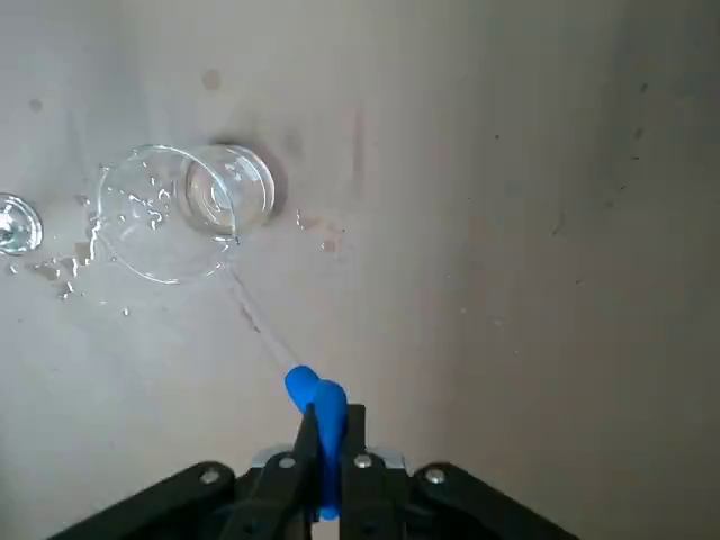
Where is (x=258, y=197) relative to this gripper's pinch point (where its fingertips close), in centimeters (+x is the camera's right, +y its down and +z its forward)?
(-7.6, -11.6, 20.1)

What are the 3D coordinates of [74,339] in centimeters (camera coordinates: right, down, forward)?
(-29.9, 7.0, 45.1)

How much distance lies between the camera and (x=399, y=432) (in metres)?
0.47

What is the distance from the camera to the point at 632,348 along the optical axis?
423mm

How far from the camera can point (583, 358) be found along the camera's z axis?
42.9 cm

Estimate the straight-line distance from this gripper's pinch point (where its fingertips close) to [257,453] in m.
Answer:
0.38

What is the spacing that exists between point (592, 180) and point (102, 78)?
430mm

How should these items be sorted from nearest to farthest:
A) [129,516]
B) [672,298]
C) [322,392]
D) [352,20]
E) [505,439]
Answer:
1. [129,516]
2. [322,392]
3. [352,20]
4. [672,298]
5. [505,439]

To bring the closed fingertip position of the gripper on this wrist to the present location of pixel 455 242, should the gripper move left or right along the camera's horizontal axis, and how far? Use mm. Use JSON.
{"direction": "right", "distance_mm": 94}

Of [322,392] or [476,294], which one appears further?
[476,294]

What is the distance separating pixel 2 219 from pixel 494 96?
0.47 m

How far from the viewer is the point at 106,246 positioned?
1.372ft

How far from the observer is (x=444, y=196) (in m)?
0.39

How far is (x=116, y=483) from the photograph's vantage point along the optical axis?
0.51 m

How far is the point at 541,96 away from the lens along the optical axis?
357 millimetres

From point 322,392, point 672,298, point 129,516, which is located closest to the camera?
point 129,516

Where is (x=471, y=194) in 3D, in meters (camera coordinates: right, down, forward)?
(0.098, -0.069, 0.385)

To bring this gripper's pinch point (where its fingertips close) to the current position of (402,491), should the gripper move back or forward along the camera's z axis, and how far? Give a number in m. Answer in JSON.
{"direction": "back", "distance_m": 0.053}

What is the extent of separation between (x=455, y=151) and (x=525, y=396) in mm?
258

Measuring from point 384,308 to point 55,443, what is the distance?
411mm

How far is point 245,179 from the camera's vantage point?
326mm

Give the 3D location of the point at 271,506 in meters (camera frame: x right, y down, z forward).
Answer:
(-0.018, 0.046, 0.085)

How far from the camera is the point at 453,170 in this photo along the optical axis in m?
0.38

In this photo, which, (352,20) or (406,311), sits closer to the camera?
(352,20)

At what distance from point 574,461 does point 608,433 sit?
0.05 m

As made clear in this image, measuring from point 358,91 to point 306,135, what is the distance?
5.7 cm

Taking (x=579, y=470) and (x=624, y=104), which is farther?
(x=579, y=470)
